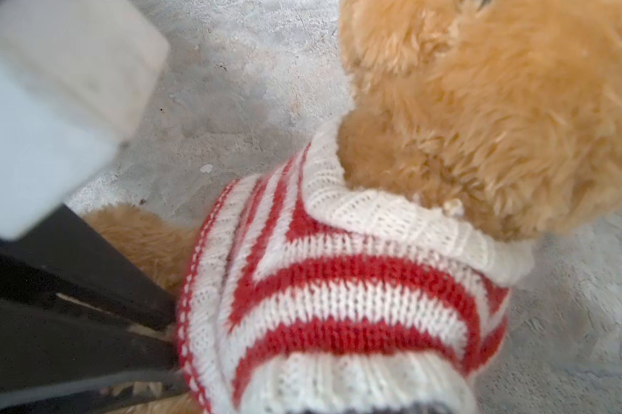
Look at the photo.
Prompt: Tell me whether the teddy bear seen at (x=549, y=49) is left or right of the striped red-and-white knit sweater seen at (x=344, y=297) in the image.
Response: right

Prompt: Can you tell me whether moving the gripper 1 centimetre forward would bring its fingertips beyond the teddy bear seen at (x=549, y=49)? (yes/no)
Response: no

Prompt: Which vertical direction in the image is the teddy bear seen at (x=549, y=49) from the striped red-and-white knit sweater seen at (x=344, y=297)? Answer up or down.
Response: up

